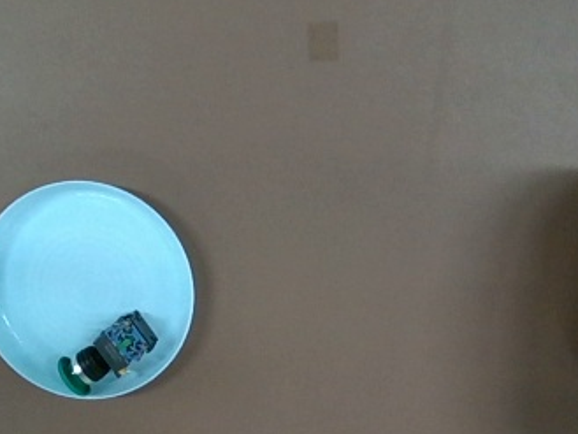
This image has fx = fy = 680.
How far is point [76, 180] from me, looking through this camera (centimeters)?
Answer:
56.8 centimeters
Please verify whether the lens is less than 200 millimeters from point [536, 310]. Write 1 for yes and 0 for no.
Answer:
0
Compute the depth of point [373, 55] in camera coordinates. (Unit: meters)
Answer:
0.552 meters
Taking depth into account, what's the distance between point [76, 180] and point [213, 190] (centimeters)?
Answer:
11.5 centimeters
